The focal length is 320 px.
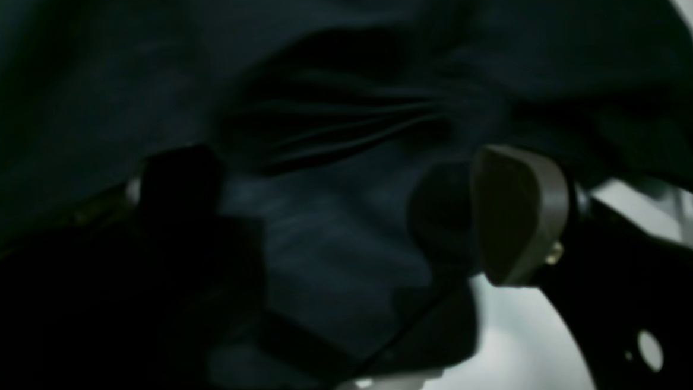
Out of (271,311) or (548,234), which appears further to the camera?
(271,311)

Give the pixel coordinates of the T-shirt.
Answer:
[335, 59]

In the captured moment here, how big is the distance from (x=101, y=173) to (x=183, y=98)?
0.033 m

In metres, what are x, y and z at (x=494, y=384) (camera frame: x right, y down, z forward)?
(0.071, 0.092, 0.152)

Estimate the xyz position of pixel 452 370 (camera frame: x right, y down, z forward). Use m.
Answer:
(0.047, 0.078, 0.141)

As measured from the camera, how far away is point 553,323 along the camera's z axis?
16.6 cm

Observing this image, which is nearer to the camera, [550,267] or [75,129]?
[550,267]

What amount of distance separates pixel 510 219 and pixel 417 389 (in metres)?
0.100

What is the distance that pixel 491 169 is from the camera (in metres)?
0.078

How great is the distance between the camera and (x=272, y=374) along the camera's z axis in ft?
0.335

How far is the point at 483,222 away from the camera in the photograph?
0.267 ft

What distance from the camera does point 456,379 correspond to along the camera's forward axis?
144 mm

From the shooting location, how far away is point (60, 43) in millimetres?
94

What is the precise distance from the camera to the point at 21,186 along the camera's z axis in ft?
0.295

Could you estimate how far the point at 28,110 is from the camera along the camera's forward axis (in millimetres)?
92

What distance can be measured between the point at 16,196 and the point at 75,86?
0.035m

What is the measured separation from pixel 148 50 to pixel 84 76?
0.065 feet
